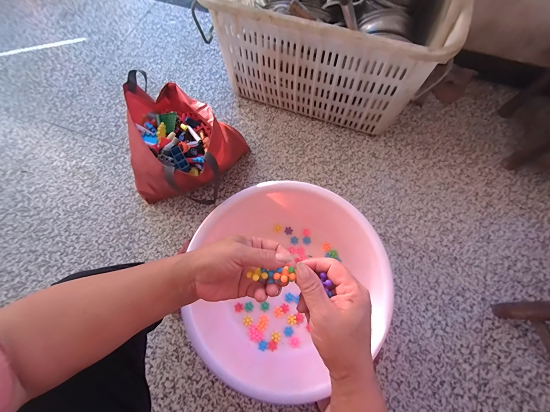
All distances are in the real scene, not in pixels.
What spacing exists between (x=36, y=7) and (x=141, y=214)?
1383mm

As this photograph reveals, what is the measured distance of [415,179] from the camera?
86.8 cm

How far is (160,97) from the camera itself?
29.79 inches

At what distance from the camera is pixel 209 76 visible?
1.063 m

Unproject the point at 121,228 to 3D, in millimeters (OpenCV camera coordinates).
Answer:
(-506, 75, 823)

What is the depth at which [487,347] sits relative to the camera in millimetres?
681

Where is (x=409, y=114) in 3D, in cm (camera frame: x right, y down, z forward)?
(52.2, -35.9, 98.1)

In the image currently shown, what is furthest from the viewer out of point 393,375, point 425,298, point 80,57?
point 80,57

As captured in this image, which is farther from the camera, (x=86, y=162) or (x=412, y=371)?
(x=86, y=162)

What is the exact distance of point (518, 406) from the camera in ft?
2.087

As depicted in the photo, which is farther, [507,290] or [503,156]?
[503,156]

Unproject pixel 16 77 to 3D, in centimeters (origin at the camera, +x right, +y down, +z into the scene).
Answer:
(-113.6, -56.5, 110.1)

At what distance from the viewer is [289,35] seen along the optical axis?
2.210 ft

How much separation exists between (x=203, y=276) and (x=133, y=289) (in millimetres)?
74

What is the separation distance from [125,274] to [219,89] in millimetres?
943

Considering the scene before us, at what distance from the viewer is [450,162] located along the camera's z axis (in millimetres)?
893

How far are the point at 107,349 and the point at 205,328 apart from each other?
1.439 feet

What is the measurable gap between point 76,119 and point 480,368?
1568mm

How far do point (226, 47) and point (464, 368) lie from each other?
3.793 ft

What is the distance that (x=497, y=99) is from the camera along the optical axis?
100.5cm

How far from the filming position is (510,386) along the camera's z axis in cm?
65.3

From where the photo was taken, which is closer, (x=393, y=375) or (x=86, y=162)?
(x=393, y=375)

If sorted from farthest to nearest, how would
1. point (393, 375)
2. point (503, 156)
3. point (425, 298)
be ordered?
point (503, 156), point (425, 298), point (393, 375)
